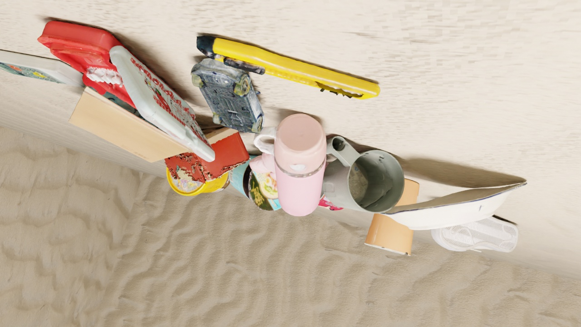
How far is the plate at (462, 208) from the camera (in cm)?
56.1
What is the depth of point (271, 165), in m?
0.681
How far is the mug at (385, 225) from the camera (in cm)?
71.2
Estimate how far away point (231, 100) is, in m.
0.409
